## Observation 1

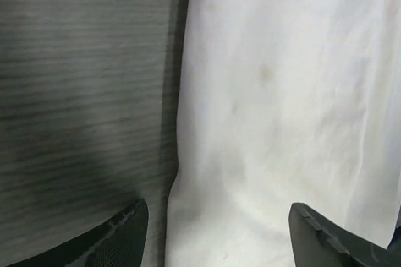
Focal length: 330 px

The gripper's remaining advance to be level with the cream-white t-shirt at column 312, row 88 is 76 mm.
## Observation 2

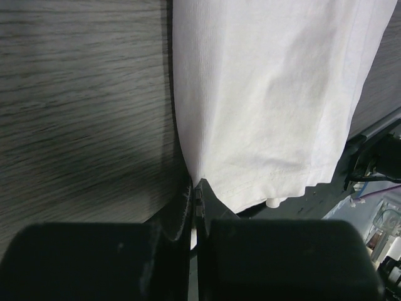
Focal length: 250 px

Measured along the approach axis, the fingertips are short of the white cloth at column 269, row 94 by 50 mm.
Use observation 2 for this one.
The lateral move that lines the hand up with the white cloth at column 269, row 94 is 49 mm to the right.
